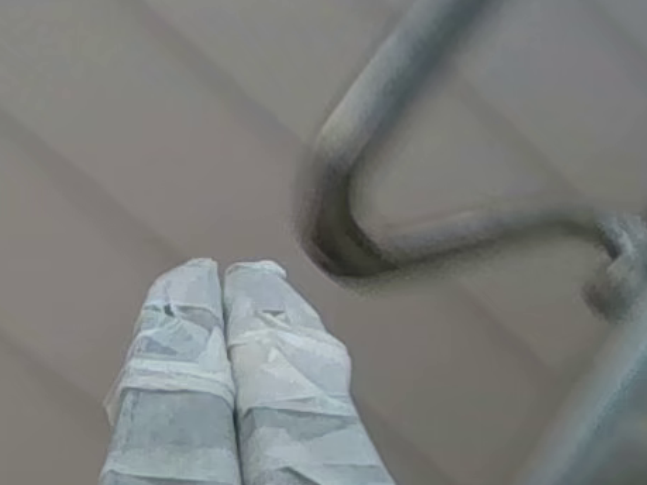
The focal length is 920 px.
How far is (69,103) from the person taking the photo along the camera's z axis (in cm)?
39.8

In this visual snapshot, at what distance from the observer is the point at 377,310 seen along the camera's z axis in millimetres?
459

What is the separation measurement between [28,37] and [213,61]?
8.3 centimetres

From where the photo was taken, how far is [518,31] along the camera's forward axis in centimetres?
48.0

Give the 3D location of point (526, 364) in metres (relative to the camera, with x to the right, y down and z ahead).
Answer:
(0.101, 0.064, 0.494)

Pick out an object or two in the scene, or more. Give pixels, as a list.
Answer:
- handle (439, 10)

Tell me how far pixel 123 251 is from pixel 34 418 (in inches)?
3.38

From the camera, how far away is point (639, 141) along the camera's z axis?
0.51m

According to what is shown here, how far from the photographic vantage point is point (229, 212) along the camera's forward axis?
42.9 centimetres

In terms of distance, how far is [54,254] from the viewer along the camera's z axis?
0.40 meters

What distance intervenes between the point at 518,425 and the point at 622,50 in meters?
0.19

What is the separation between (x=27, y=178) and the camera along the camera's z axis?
39.2cm

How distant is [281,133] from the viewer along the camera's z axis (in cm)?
43.8

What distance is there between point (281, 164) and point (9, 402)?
0.548 feet

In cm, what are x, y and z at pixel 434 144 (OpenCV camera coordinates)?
(5.0, -4.5, 46.5)
